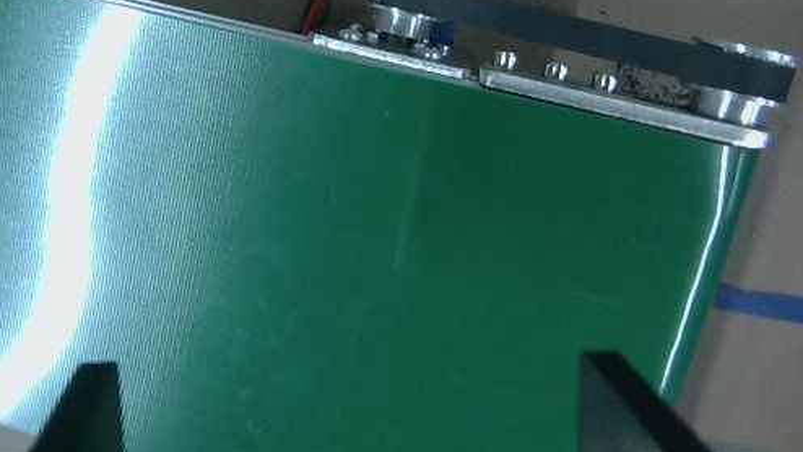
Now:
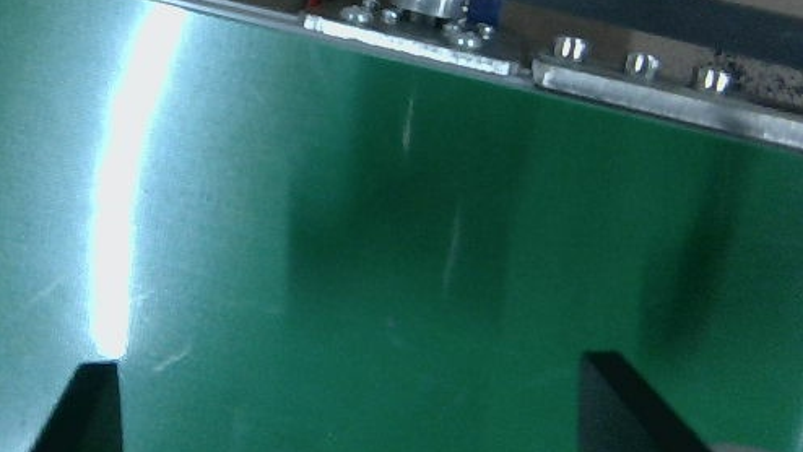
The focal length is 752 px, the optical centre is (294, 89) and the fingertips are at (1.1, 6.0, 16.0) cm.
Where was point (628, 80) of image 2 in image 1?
[546, 81]
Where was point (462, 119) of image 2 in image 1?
[427, 111]
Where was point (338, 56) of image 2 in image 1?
[337, 64]
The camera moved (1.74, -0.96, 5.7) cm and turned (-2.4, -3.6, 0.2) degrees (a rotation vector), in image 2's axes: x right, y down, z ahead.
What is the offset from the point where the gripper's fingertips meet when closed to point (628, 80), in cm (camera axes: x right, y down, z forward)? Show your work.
Match in image 1: (546, 81)
Lens distortion: small
Corrected for the turn = (546, 81) rotated by (2.4, 3.6, -0.2) degrees = (600, 48)
Shift in y = 48 - 80 = -32 px
Pixels from centre = 48 - 89 = -41 px
Depth = (focal length * move down - pixels from centre * move ahead) / shift = (752 * (-0.96) - (-41) * 5.7) / (-32) = (-721.92 - (-233.7)) / (-32) = -488.22 / (-32) = 15.3 cm
Right of the camera = (x - centre x) * depth / focal length = (628 - 294) * 15.3 / 752 = 6.8 cm
Down from the camera = (y - centre y) * depth / focal length = (80 - 89) * 15.3 / 752 = -0.2 cm
From the fingertips = (right, down, depth) - fingertips = (6.8, -0.2, 15.3) - (1.1, 6.0, 16.0) = (5.7, -6.2, -0.7) cm
Between the fingers? no
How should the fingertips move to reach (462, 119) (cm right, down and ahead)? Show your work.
Match in image 1: (427, 111)
Lens distortion: small
Corrected for the turn = (427, 111) rotated by (2.4, 3.6, -0.2) degrees = (476, 79)
Shift in y = 79 - 119 = -40 px
Pixels from centre = 79 - 89 = -10 px
Depth = (focal length * move down - pixels from centre * move ahead) / shift = (752 * (-0.96) - (-10) * 5.7) / (-40) = (-721.92 - (-57)) / (-40) = -664.92 / (-40) = 16.6 cm
Right of the camera = (x - centre x) * depth / focal length = (462 - 294) * 16.6 / 752 = 3.7 cm
Down from the camera = (y - centre y) * depth / focal length = (119 - 89) * 16.6 / 752 = 0.7 cm
From the fingertips = (right, down, depth) - fingertips = (3.7, 0.7, 16.6) - (1.1, 6.0, 16.0) = (2.6, -5.3, 0.6) cm
Between the fingers? no
